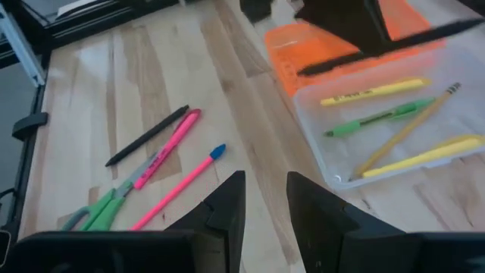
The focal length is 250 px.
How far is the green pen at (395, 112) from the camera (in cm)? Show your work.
Physical size ~ 14.0 cm
Edge pixels: (326, 136), (434, 100)
Size in the image = sqrt((434 - 326)**2 + (136 - 100)**2) = 114 px
Depth = focal length * physical size / size in the image = 250 * 14.0 / 114 = 30.7 cm
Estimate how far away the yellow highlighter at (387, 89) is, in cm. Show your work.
Physical size ~ 14.1 cm
Edge pixels: (322, 104), (429, 80)
Size in the image = sqrt((429 - 322)**2 + (104 - 80)**2) = 110 px
Depth = focal length * physical size / size in the image = 250 * 14.1 / 110 = 32.0 cm
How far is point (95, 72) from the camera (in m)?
0.47
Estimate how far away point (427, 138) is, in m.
0.28
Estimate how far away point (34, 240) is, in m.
0.04
